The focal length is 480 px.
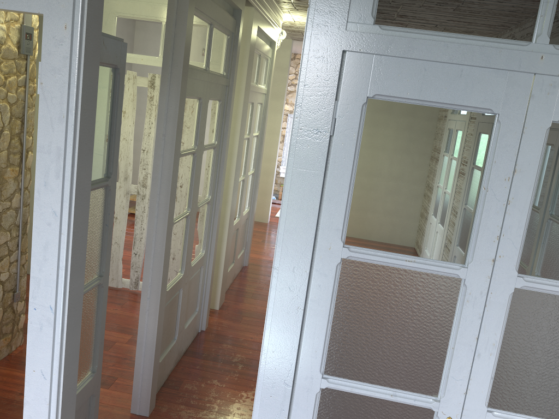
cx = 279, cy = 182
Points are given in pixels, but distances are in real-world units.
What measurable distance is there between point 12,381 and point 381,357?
2.75 meters

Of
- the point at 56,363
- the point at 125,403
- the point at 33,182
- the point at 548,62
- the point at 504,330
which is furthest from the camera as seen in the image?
the point at 33,182

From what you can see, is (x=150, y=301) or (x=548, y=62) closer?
(x=548, y=62)

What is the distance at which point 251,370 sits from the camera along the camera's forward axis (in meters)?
3.66

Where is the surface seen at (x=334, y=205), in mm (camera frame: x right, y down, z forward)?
(164, 68, 1433)

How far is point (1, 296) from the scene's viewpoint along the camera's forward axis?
327cm

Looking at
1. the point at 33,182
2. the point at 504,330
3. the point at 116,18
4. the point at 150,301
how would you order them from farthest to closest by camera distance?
1. the point at 33,182
2. the point at 116,18
3. the point at 150,301
4. the point at 504,330

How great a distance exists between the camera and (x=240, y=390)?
3.38m

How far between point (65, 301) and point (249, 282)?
385cm

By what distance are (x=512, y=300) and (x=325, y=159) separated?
0.69 meters

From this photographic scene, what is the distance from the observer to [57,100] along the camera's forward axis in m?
1.50

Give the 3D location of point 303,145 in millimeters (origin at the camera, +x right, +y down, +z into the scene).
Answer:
(69, -108, 1410)

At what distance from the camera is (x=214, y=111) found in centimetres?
435

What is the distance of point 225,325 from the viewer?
14.1 ft

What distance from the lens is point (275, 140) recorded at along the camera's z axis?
788cm

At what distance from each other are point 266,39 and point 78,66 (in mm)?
3955

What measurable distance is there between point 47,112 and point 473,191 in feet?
4.30

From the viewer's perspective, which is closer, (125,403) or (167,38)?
(167,38)

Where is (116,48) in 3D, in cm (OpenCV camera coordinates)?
(-64, -52, 189)

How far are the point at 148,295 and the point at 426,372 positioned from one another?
1.85 meters

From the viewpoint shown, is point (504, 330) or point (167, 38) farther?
point (167, 38)

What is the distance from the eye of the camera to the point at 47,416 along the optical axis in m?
1.67

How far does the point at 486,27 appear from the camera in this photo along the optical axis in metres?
1.32
